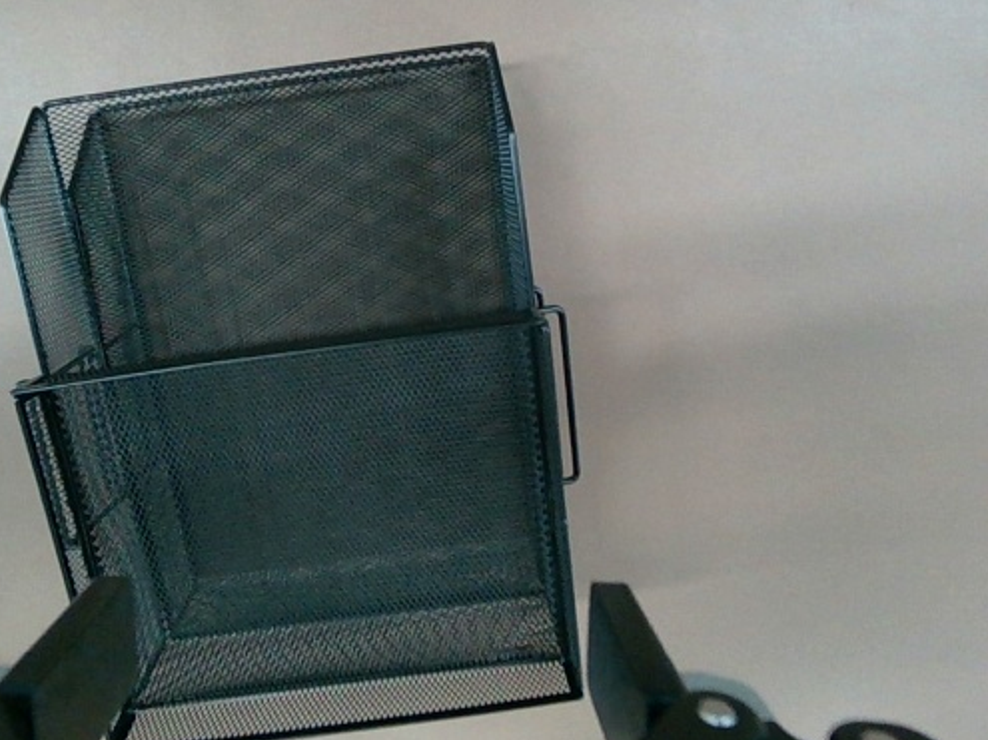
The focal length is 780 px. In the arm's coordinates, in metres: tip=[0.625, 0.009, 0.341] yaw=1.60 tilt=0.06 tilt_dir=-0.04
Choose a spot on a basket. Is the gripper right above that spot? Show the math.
Basket: at (292, 407)
Going straight down, the gripper lands at: (400, 321)
Gap right in the image ≈ -0.073 m
Gap up in the image ≈ -0.058 m
Image right, in the arm's axes = (cos(yaw), sin(yaw)) = (cos(1.60), sin(1.60)) = (-0.029, 1.000)
Image up, in the arm's axes = (-sin(yaw), cos(yaw)) = (-1.000, -0.029)
Move = gap right * image right + gap up * image up = -0.073 * (-0.029, 1.000) + (-0.058) * (-1.000, -0.029) = (0.060, -0.071) m
New position = tip + move = (0.625, 0.009) + (0.060, -0.071) = (0.685, -0.062) m
Distance to move = sqrt(0.060^2 + (-0.071)^2) = 0.093 m
Lined up (within 0.02 m)? 0.093 >= 0.02, so no
